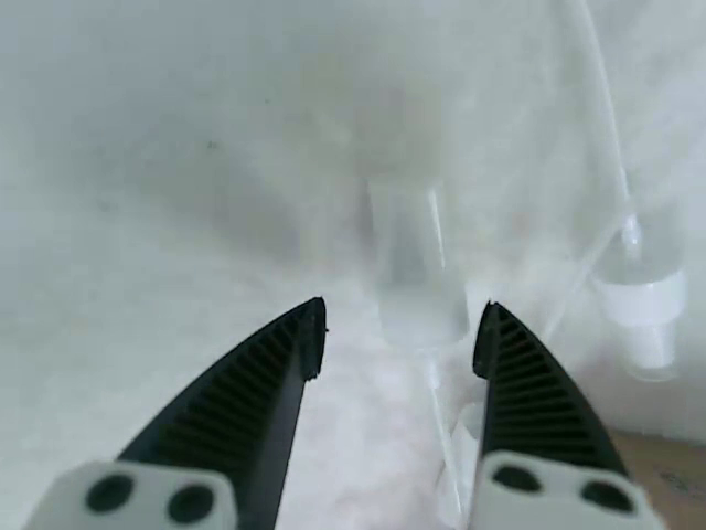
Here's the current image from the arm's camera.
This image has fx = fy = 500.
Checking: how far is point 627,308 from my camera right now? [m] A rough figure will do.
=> 0.16
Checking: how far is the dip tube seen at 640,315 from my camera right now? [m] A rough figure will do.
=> 0.16
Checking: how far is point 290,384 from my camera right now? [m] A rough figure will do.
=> 0.11
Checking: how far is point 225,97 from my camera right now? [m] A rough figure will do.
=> 0.12
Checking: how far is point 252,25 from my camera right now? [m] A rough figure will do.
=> 0.12
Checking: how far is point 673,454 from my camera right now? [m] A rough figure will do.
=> 0.19
